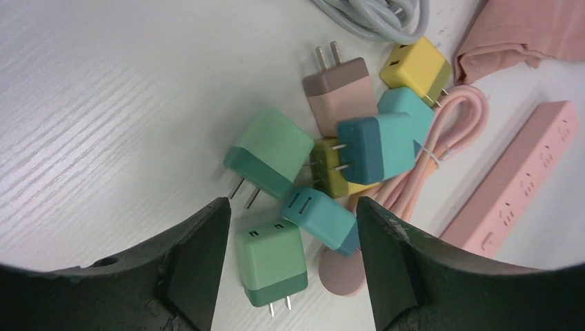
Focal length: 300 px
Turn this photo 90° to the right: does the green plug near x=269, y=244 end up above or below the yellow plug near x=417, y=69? Above
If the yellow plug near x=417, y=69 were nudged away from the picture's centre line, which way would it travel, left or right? Right
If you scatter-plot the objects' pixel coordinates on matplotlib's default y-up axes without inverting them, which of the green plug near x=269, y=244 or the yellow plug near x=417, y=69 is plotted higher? The green plug
